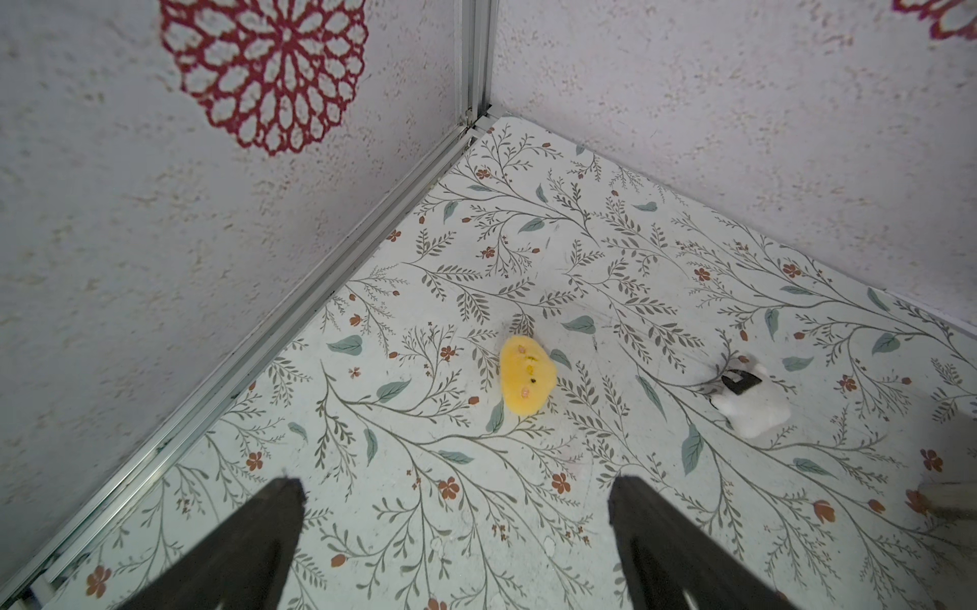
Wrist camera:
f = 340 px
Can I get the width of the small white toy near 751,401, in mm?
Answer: 46 mm
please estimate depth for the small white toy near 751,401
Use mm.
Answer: 274 mm
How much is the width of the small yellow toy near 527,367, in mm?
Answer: 47 mm
